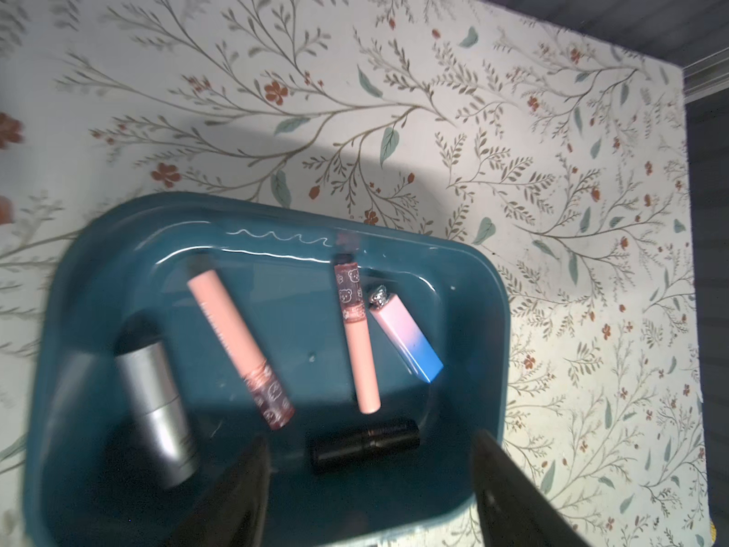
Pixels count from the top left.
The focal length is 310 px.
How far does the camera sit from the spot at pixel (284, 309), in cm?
21.3 cm
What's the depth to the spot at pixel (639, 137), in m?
0.382 m
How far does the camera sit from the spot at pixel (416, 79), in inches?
10.2 in
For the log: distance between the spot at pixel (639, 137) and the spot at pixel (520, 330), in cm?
29.8 cm
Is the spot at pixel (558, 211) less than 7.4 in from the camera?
no
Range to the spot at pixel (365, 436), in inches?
8.6 in
